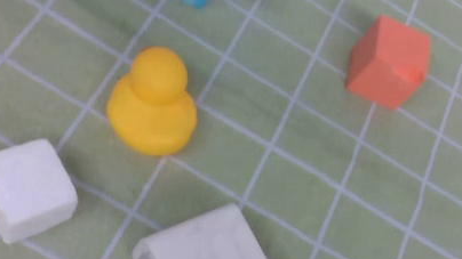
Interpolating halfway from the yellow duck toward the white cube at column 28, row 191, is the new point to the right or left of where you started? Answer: left
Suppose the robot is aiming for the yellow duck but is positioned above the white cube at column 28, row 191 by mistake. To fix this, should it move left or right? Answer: right
